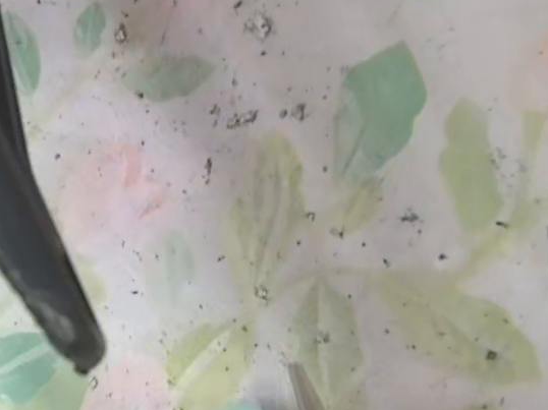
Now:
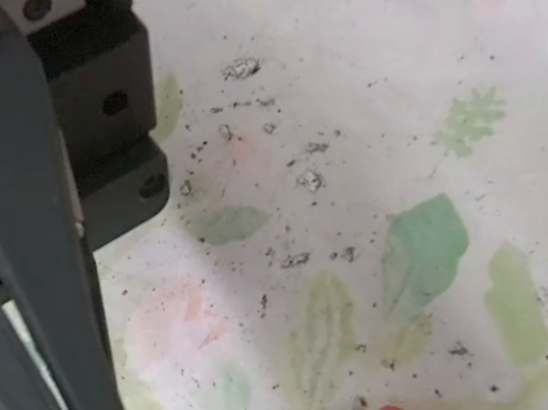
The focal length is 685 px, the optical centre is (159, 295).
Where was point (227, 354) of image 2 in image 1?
[170, 224]
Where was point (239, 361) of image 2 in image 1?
[183, 231]
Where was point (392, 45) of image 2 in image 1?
out of view
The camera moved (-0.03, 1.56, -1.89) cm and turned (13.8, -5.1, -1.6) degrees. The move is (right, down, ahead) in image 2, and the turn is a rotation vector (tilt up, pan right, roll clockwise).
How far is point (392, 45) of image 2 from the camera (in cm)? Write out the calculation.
Match in image 1: out of view, so can't triangulate
Depth by eye ≈ 31.3 cm
